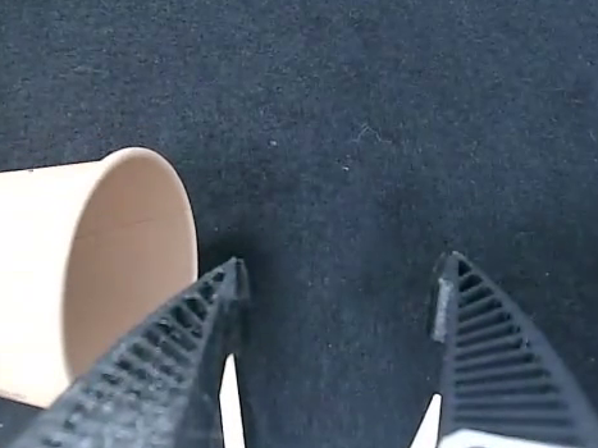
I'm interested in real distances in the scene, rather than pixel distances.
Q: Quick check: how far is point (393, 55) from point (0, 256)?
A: roughly 5.6 inches
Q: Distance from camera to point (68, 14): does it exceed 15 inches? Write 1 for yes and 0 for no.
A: 0
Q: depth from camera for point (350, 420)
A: About 6.9 inches from the camera.
